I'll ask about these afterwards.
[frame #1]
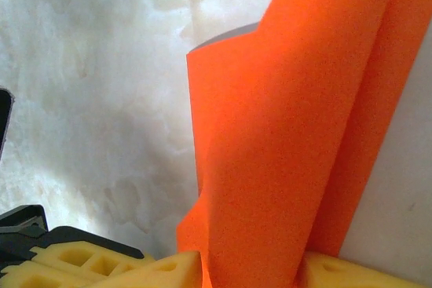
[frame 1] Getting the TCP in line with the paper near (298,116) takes 1 centimetre to the right and 5 centimetres up.
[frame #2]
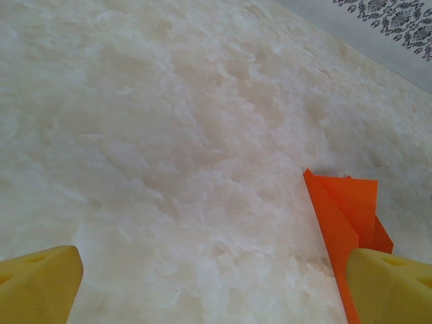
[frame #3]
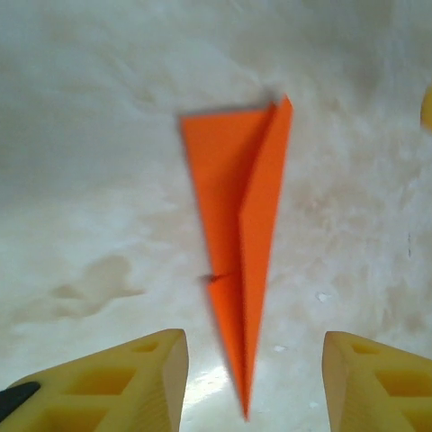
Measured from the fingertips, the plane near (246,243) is 12 centimetres away.
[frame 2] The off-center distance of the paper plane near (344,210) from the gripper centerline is 15 centimetres to the right.
